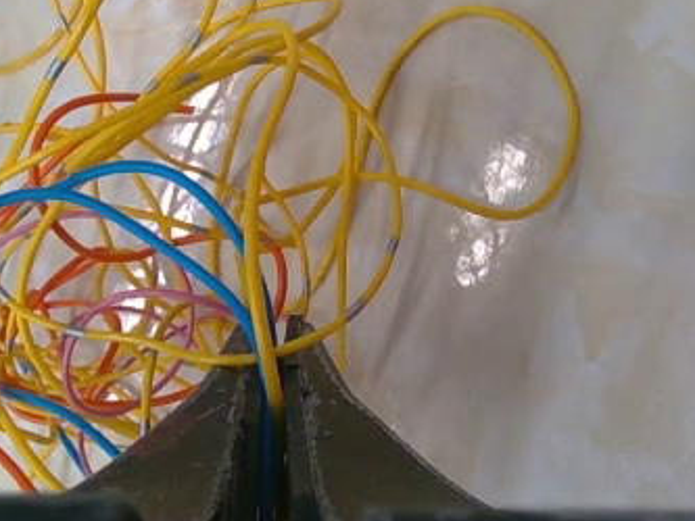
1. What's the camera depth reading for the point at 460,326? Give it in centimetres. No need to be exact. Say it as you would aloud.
eighteen centimetres
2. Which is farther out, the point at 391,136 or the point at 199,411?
the point at 391,136
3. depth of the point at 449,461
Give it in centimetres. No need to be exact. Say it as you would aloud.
eighteen centimetres
